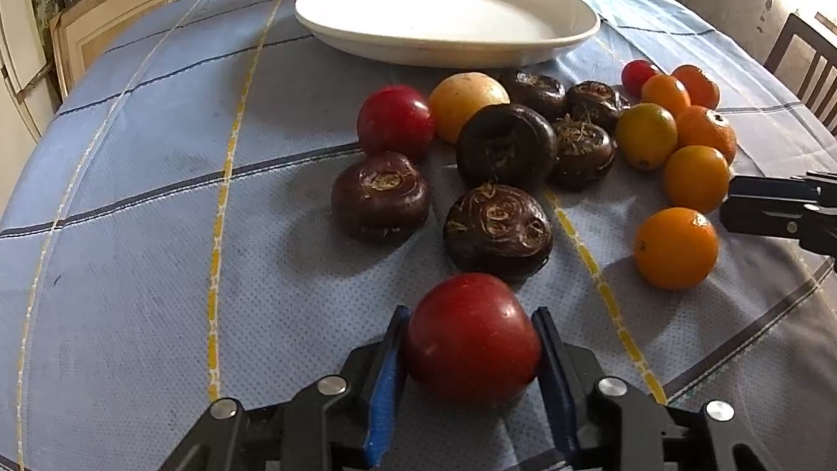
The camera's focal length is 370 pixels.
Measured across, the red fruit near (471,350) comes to 3.7 cm.
